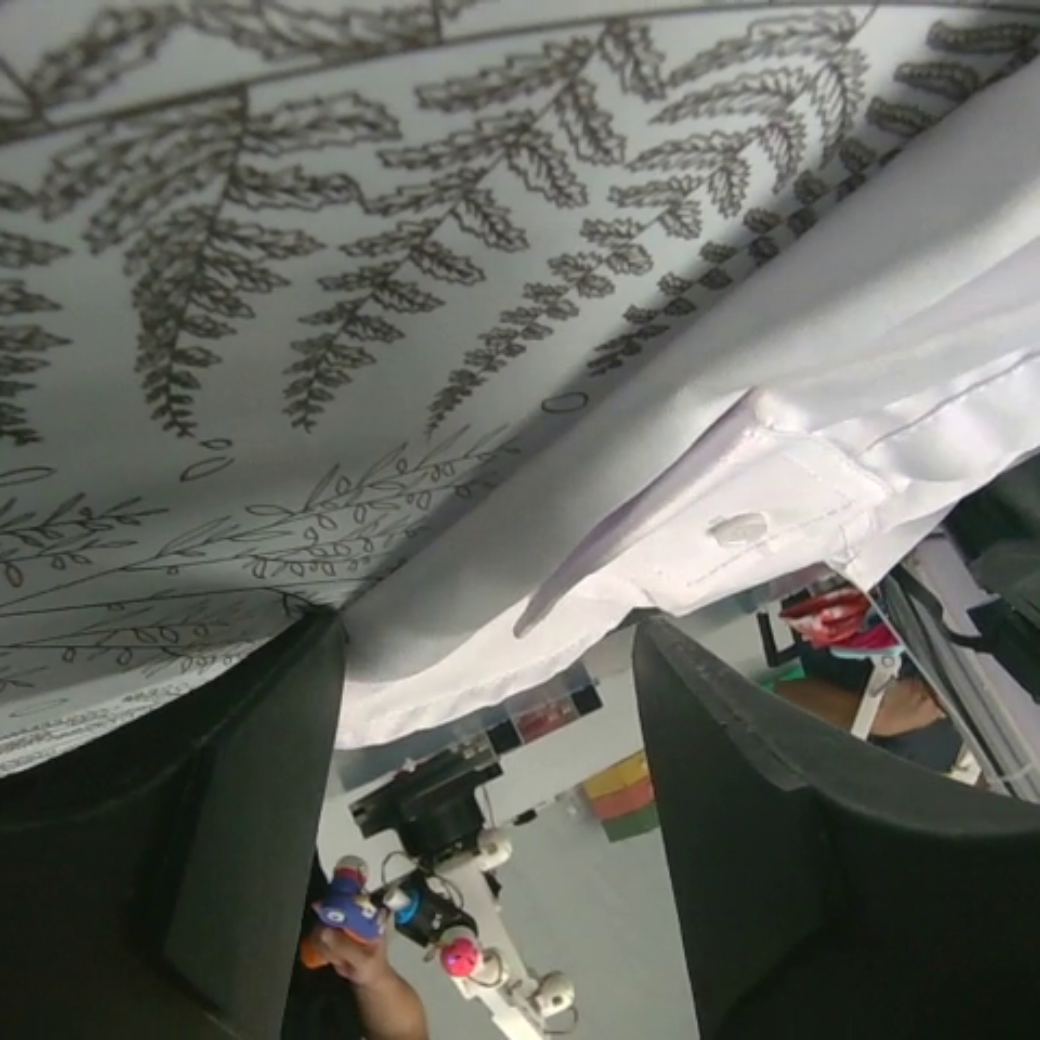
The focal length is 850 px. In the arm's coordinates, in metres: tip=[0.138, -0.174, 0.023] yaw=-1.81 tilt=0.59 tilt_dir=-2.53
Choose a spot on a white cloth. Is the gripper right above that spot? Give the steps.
White cloth: at (1017, 297)
Where the gripper would land: (451, 563)
Error right in the image ≈ 0.074 m
Error up in the image ≈ 0.057 m
Image right, in the arm's axes = (cos(yaw), sin(yaw)) = (cos(-1.81), sin(-1.81)) = (-0.237, -0.972)
Image up, in the arm's axes = (-sin(yaw), cos(yaw)) = (0.972, -0.237)
Move = error right × image right + error up × image up = 0.074 × (-0.237, -0.972) + 0.057 × (0.972, -0.237) = (0.038, -0.085) m
Goal = tip + move = (0.138, -0.174) + (0.038, -0.085) = (0.176, -0.259) m
Distance to move = √(0.038² + (-0.085)²) = 0.093 m
Lined up (within 0.02 m)? 0.093 ≥ 0.02, so no
